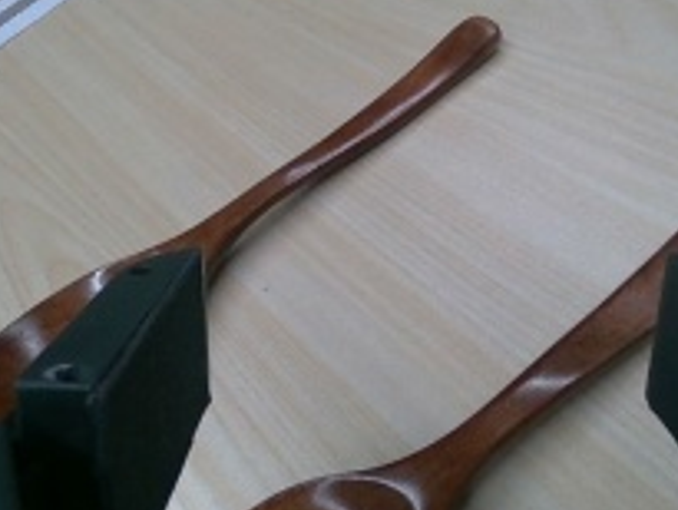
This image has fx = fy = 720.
Tell me the distance from the viewpoint to pixel 666,153.
A. 7.2 in
B. 4.0 in
A
Tell me the distance from the camera to pixel 94,243.
A. 4.6 in
B. 32.9 in
C. 17.1 in
D. 8.9 in
D
Out of pixel 329,336 and pixel 28,183, which is closer in?
A. pixel 329,336
B. pixel 28,183
A
am i right that pixel 335,445 is further from camera than pixel 613,18
A. Yes
B. No
B
How far off is pixel 666,170 from whoever took this picture?
A. 13.9 in
B. 7.1 in
B
Could you work out the distance between pixel 28,183 and pixel 94,243?
A. 1.8 in
B. 3.9 in
C. 1.2 in
D. 2.7 in
A
Report the point-to-point distance between pixel 335,445 and pixel 666,170.
A. 4.2 in
B. 2.5 in
A
Estimate the real-world distance between pixel 666,153 and pixel 329,336.
A. 1.9 in
B. 3.9 in
B
